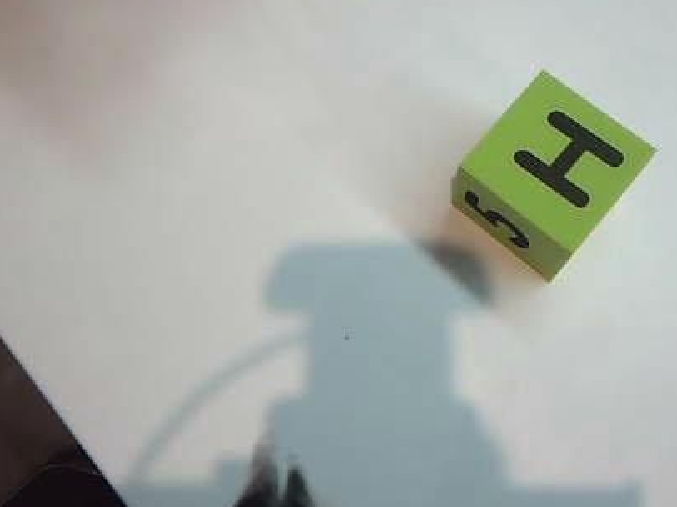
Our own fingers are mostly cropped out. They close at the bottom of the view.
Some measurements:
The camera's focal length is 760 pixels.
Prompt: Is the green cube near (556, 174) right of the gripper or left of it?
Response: Right.

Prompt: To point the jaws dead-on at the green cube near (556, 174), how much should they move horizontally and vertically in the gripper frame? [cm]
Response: Right: 7.9 centimetres / down: 5.6 centimetres.

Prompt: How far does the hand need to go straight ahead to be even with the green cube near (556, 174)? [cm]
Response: 17.6 centimetres.

